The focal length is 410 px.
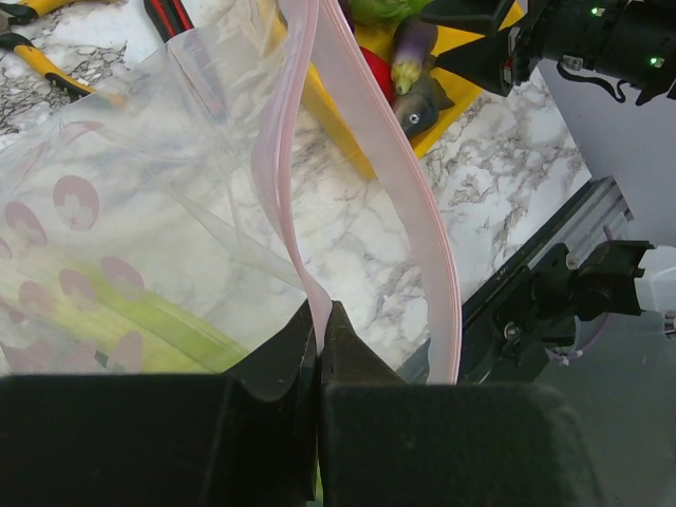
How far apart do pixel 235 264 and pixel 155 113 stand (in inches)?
6.20

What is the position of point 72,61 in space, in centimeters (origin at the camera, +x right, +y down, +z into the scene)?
(-23.3, -17.0, 35.4)

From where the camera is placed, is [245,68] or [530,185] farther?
[530,185]

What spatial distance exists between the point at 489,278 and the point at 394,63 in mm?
302

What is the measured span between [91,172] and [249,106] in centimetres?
15.8

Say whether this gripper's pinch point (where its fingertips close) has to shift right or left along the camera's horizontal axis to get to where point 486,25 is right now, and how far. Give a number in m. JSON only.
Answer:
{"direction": "right", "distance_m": 0.130}

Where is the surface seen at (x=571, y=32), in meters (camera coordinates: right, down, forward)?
(0.197, -0.193, 0.348)

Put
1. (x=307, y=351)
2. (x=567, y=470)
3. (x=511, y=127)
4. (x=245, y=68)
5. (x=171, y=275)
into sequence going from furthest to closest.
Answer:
(x=511, y=127), (x=245, y=68), (x=171, y=275), (x=307, y=351), (x=567, y=470)

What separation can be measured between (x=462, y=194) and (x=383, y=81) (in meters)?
0.199

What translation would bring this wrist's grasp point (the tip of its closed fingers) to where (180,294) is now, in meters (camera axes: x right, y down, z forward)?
(-0.138, 0.013, 0.222)

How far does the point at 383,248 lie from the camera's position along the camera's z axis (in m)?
0.481

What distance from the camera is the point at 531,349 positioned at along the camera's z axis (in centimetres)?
57.3

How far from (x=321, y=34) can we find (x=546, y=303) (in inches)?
21.15

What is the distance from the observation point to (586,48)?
34.8 centimetres

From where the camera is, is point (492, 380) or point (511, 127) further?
point (511, 127)

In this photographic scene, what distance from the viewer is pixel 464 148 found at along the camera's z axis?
1.879 feet

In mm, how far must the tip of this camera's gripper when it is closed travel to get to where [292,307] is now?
274

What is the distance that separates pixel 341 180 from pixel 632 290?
0.346 m

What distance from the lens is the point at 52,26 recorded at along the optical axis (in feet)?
1.151

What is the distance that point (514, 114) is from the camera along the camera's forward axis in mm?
640

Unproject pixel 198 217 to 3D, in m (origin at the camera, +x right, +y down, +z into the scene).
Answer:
(-0.134, -0.039, 0.386)

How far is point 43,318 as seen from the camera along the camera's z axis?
0.320 meters

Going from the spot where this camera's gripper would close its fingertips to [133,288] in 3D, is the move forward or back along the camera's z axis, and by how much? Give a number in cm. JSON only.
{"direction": "forward", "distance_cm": 20.5}

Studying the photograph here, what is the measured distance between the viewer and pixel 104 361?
334 millimetres

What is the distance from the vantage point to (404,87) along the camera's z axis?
422mm

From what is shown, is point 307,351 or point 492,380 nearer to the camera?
point 307,351

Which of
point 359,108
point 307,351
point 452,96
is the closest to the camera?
point 307,351
